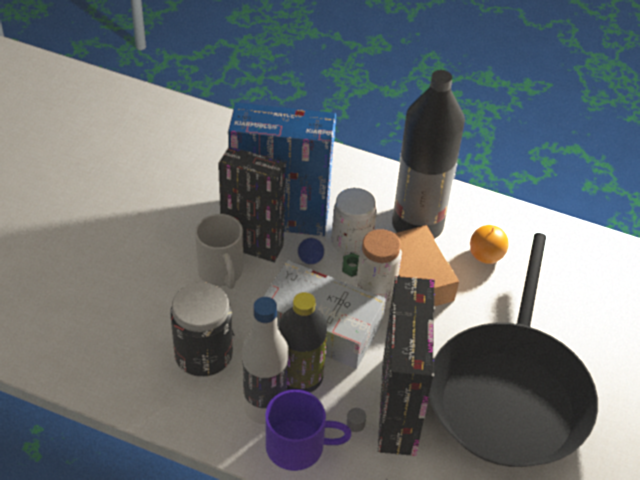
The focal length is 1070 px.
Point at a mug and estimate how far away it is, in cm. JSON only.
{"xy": [296, 424], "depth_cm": 150.2}
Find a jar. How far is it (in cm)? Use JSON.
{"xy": [352, 219], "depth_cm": 165.2}
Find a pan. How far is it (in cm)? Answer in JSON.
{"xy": [514, 387], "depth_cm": 155.8}
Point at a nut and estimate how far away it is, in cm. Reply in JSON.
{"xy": [350, 260], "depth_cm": 170.1}
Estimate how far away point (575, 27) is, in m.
3.19
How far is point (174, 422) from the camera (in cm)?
150.1
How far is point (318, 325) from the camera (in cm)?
145.2
